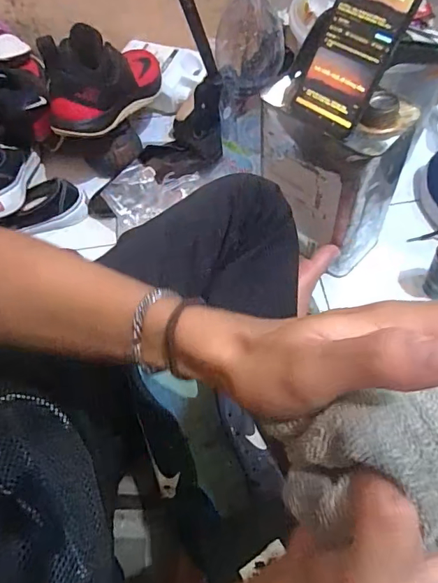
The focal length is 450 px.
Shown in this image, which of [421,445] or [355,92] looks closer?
[421,445]

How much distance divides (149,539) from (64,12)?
2.881ft

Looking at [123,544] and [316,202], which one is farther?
[316,202]

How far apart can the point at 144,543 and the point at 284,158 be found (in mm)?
455

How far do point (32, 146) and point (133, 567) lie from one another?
2.138ft

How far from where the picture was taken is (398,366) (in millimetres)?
148

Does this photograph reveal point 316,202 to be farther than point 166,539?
Yes

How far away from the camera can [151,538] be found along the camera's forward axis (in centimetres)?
46.5

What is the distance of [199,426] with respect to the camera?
1.374 ft

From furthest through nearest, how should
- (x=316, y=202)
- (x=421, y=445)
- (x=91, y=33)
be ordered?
1. (x=91, y=33)
2. (x=316, y=202)
3. (x=421, y=445)

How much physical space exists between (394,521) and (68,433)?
302 millimetres

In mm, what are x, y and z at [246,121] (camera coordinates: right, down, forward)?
(44, -269, 705)

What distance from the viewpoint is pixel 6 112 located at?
0.719 meters

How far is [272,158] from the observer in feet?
1.884

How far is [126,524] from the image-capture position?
472 millimetres

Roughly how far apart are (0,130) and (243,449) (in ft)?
2.148

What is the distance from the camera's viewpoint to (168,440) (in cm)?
42.8

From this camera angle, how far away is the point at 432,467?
0.155 meters

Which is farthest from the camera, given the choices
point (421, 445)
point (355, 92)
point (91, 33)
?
point (91, 33)

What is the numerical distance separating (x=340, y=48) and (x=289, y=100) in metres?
0.076

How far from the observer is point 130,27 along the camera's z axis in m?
0.880

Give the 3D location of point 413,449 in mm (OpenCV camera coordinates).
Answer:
(68, 54, 158)

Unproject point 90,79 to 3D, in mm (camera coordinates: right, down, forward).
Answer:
(-176, -293, 620)
